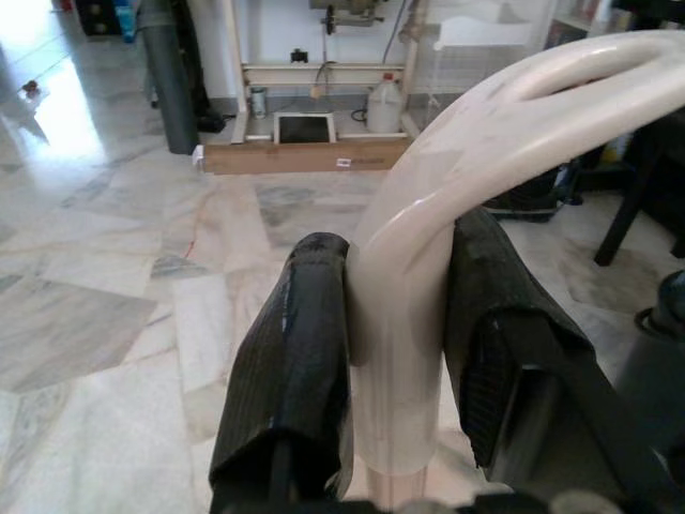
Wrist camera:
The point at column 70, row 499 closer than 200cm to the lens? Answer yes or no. Yes.
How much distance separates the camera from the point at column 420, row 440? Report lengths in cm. About 11.2cm.
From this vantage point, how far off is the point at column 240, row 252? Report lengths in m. About 1.235m.
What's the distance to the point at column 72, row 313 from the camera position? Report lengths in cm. About 103.6cm.
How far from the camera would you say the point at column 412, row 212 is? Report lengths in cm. About 6.5cm.
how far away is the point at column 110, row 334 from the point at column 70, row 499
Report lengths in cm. About 35.4cm.
